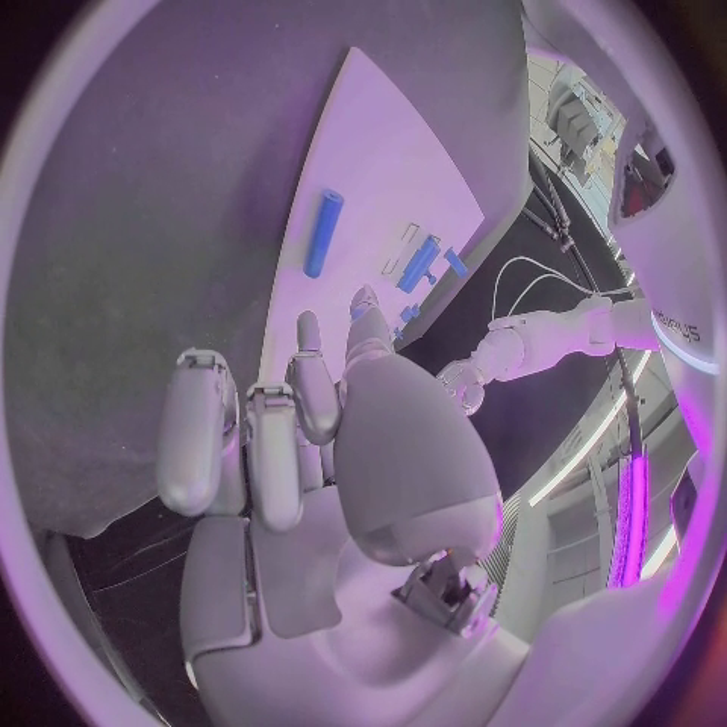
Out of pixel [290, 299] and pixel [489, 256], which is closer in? pixel [290, 299]
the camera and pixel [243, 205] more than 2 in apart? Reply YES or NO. YES
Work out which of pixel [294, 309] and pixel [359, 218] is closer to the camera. pixel [359, 218]
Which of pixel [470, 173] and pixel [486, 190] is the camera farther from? pixel [486, 190]
